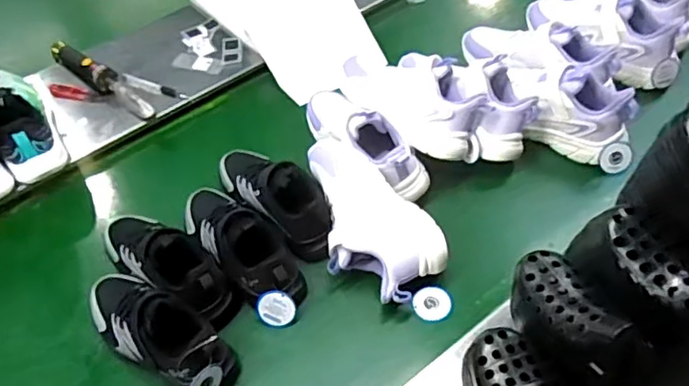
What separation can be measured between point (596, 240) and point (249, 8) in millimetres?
742

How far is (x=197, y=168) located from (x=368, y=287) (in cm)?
36.2

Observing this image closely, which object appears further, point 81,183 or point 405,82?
point 81,183

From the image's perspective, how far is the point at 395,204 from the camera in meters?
0.734

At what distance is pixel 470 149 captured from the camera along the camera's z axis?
81.9 cm

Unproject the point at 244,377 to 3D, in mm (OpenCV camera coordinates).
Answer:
(-118, 219, 697)

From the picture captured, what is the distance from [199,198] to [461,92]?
39.1 cm

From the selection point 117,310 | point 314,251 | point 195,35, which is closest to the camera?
point 117,310

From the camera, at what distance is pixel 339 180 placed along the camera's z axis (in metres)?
0.748

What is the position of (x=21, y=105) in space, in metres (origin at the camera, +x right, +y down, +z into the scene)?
(-0.452, -0.122, 0.825)

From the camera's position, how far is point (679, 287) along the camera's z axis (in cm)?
48.8

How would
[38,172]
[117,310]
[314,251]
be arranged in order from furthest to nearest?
[38,172] > [314,251] > [117,310]

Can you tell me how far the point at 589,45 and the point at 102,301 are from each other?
0.781 metres

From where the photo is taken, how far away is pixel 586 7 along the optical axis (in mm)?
963

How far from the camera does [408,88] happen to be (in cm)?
80.5

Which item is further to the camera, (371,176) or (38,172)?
(38,172)

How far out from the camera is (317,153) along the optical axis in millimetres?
788

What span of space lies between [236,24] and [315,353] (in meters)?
0.606

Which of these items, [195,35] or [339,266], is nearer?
[339,266]

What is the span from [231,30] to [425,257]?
0.573 m

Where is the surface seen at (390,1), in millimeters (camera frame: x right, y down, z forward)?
(86, -358, 1098)

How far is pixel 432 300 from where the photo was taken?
729mm

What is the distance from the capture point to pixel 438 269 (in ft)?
2.341
